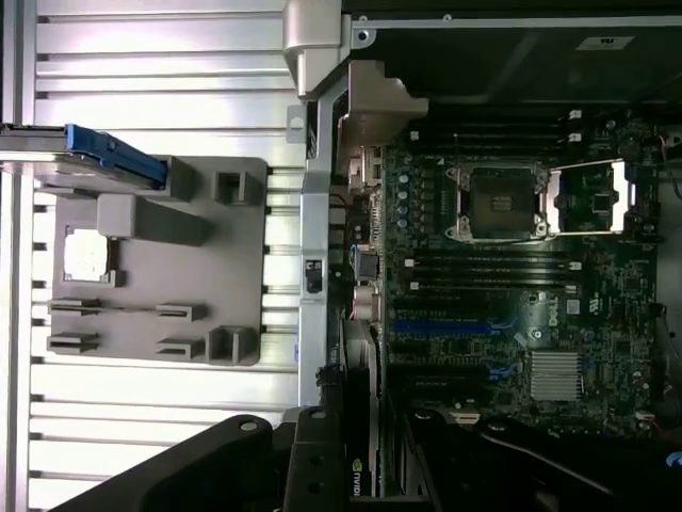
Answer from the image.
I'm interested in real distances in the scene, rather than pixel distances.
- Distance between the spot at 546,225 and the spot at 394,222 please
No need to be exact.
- 137 millimeters
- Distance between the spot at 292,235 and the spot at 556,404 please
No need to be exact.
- 297 millimeters
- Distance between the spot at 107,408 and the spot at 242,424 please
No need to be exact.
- 410 millimeters
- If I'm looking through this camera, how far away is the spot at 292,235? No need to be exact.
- 420 millimeters
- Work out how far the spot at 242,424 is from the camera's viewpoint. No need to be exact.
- 102 millimeters
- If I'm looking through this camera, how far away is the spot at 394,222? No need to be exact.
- 394 millimeters
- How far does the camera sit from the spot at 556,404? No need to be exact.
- 385 millimeters
